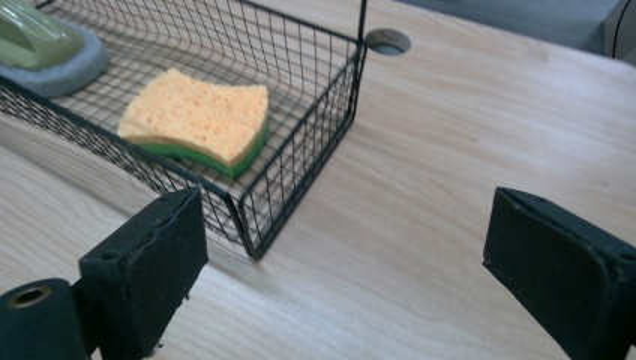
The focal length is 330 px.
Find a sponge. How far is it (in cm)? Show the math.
Pixel: (195, 122)
Edge pixels: (137, 96), (266, 138)
Apparent size = sqrt((266 - 137)**2 + (138 - 96)**2) = 136 px
True size ~ 10.2 cm
Distance = focal length * true size / apparent size = 330 * 10.2 / 136 = 24.7 cm
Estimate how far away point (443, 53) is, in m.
0.332
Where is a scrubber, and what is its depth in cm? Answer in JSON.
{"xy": [47, 45], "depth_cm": 26.4}
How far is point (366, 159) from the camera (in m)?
0.252
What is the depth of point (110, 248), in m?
0.061
